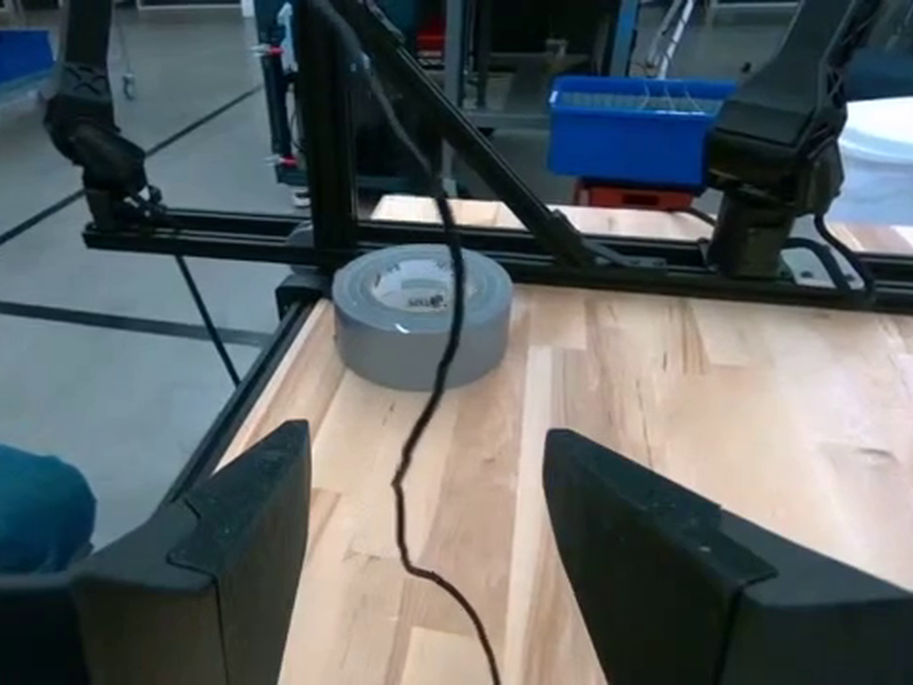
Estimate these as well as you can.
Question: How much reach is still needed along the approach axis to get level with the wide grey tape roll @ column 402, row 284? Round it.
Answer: 39 cm.

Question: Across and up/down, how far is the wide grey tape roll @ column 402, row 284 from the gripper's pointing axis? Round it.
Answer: 1 cm right, then 7 cm down.

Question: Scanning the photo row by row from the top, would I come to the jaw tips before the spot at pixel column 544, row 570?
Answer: Yes.

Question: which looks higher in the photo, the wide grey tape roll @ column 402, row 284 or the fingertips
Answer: The wide grey tape roll @ column 402, row 284.

